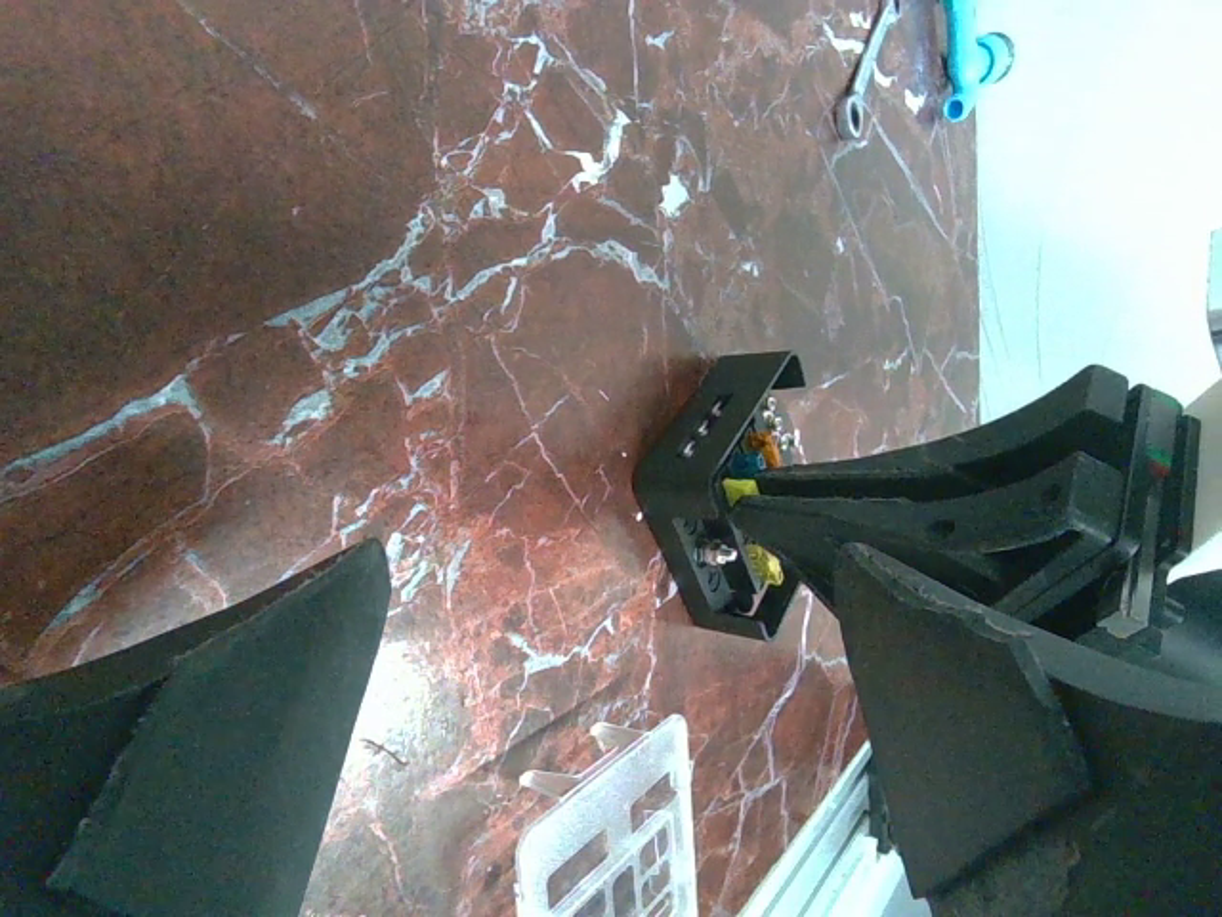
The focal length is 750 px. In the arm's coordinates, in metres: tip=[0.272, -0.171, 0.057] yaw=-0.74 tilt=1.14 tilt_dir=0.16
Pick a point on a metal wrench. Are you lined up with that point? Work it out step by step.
Metal wrench: pixel (850, 109)
Going straight down, the gripper lands at: (387, 520)
Error right in the image ≈ 0.309 m
Error up in the image ≈ 0.190 m
Image right, in the arm's axes = (cos(yaw), sin(yaw)) = (cos(-0.74), sin(-0.74)) = (0.738, -0.674)
Image up, in the arm's axes = (-sin(yaw), cos(yaw)) = (0.674, 0.738)
Move = error right · image right + error up · image up = 0.309 · (0.738, -0.674) + 0.190 · (0.674, 0.738) = (0.356, -0.068) m
Goal = tip + move = (0.272, -0.171) + (0.356, -0.068) = (0.628, -0.239) m
Length of the move = √(0.356² + (-0.068)²) = 0.362 m
Lined up (within 0.02 m)? 0.362 ≥ 0.02, so no
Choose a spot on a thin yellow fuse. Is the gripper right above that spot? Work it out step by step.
Thin yellow fuse: pixel (766, 564)
Going straight down, the gripper lands at: (387, 520)
Error right in the image ≈ 0.146 m
Error up in the image ≈ -0.034 m
Image right, in the arm's axes = (cos(yaw), sin(yaw)) = (cos(-0.74), sin(-0.74)) = (0.738, -0.674)
Image up, in the arm's axes = (-sin(yaw), cos(yaw)) = (0.674, 0.738)
Move = error right · image right + error up · image up = 0.146 · (0.738, -0.674) + (-0.034) · (0.674, 0.738) = (0.085, -0.123) m
Goal = tip + move = (0.272, -0.171) + (0.085, -0.123) = (0.357, -0.294) m
Length of the move = √(0.085² + (-0.123)²) = 0.150 m
Lined up (within 0.02 m)? 0.150 ≥ 0.02, so no
